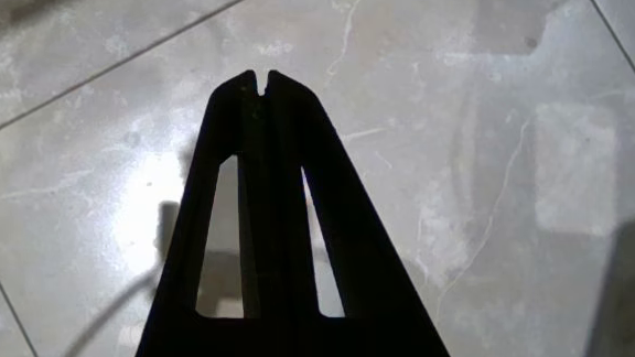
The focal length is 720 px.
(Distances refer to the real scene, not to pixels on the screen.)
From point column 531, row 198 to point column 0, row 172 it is 19.4 inches.
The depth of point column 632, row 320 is 28.1 inches.
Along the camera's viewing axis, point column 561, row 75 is 28.3 inches out.
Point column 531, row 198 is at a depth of 27.8 inches.
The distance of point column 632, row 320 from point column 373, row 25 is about 14.1 inches.
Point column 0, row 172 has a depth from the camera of 24.6 inches.
